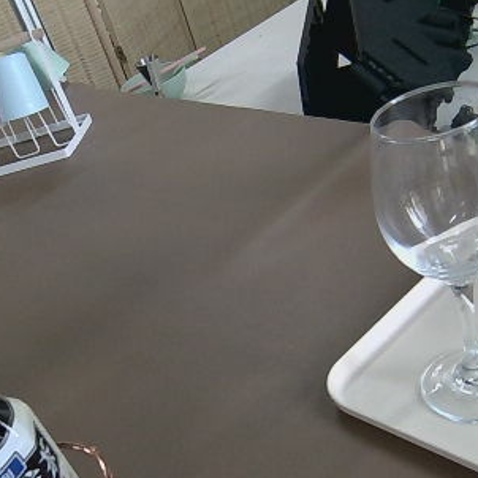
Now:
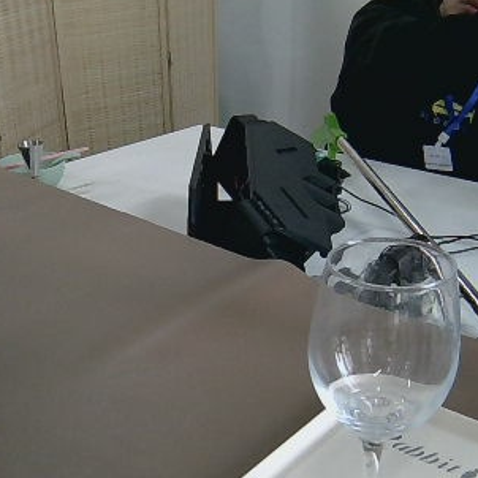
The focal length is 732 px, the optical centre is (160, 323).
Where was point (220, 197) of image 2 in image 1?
[340, 63]
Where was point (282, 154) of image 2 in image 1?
[391, 2]
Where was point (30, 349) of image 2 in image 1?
[165, 260]
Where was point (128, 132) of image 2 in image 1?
[254, 14]
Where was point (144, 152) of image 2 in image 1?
[264, 34]
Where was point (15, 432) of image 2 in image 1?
[158, 337]
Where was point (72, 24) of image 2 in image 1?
out of view
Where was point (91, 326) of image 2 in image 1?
[216, 228]
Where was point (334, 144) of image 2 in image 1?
out of view
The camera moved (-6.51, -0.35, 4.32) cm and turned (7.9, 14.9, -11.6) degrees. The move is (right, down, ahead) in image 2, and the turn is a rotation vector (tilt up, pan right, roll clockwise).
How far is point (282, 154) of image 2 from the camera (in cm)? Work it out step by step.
In image 1: (391, 2)
Lens distortion: small
With the camera's turn undone = (391, 2) rotated by (-7.9, -14.9, 11.6) degrees = (233, 158)
Parallax in x = 233 - 282 = -49 px
Pixels from centre = 233 - 160 = 73 px
Depth = (focal length * move right - pixels from centre * move ahead) / parallax = (732 * (-6.51) - 73 * 4.32) / (-49) = (-4765.32 - 315.36) / (-49) = -5080.68 / (-49) = 103.7 cm
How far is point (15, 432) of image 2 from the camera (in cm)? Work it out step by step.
In image 1: (158, 337)
Lens distortion: small
With the camera's turn undone = (158, 337) rotated by (-7.9, -14.9, 11.6) degrees = (-51, 420)
Parallax in x = -51 - 15 = -66 px
Pixels from centre = -51 - 160 = -211 px
Depth = (focal length * move right - pixels from centre * move ahead) / parallax = (732 * (-6.51) - (-211) * 4.32) / (-66) = (-4765.32 - (-911.52)) / (-66) = -3853.8 / (-66) = 58.4 cm
